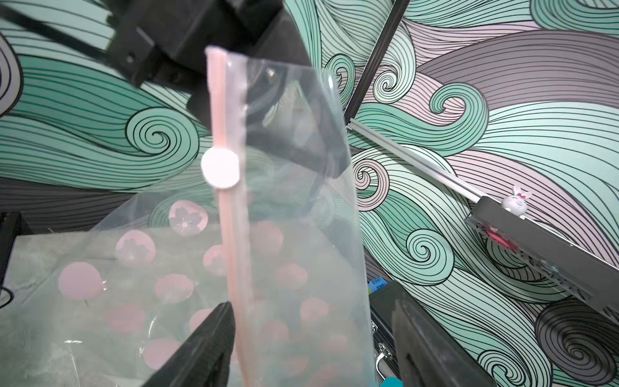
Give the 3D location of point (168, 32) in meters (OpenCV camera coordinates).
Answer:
(-0.054, -0.054, 0.079)

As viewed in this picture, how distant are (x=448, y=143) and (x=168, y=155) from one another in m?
0.713

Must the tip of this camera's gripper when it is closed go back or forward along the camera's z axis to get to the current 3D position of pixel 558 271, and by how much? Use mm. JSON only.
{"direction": "forward", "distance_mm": 254}

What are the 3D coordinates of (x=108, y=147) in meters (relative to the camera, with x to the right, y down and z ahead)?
(-0.416, -0.083, 0.436)

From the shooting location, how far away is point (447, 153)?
589 millimetres

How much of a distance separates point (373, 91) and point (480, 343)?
28.69 inches

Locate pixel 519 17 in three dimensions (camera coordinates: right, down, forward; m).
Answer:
(0.469, -0.375, 0.498)

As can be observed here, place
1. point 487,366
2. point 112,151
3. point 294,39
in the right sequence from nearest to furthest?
point 294,39
point 112,151
point 487,366

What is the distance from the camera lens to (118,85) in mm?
396

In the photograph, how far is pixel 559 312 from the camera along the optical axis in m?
0.458

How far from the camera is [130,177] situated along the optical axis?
0.489m

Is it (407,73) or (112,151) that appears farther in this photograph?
(407,73)

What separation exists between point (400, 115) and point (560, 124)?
1.130ft

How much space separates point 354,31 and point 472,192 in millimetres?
528

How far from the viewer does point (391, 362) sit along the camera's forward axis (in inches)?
3.24

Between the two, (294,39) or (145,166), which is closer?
(294,39)

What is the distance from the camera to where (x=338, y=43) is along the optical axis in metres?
0.628

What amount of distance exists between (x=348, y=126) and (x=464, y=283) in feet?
1.851

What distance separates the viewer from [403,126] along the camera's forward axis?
0.671 meters

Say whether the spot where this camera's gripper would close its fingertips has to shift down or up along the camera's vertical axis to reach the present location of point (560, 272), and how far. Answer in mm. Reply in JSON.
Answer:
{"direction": "down", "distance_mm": 70}

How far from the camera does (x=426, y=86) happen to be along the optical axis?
2.061 ft

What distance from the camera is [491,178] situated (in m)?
0.526

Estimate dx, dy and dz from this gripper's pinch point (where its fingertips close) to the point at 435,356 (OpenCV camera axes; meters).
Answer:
(0.031, -0.010, -0.037)

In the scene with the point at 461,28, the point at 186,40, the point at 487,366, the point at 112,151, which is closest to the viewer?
the point at 186,40

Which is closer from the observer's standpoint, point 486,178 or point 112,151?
point 112,151

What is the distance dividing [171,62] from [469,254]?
69.1 centimetres

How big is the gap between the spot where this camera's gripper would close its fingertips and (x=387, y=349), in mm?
30
